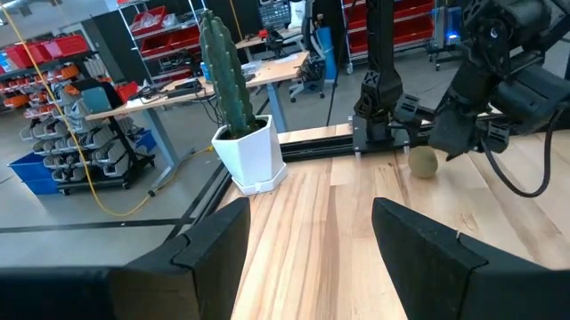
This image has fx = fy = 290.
From the lens, the surface at (121, 117) is about 9.3 ft away.
The surface at (30, 228) and the surface at (258, 100) are 8.7 ft apart.
The distance of the surface at (93, 246) from the surface at (121, 117) is about 4.2 ft.
The surface at (49, 158) lies at roughly 9.4 ft from the camera.
In camera coordinates, the surface at (93, 246) has a depth of 7.1 ft.
The surface at (133, 216) and the surface at (49, 158) sit about 4.3 ft from each other.
The photo places the surface at (258, 100) at a depth of 12.1 ft.
Of the surface at (30, 228) and the surface at (413, 300), the shallower in depth is the surface at (413, 300).
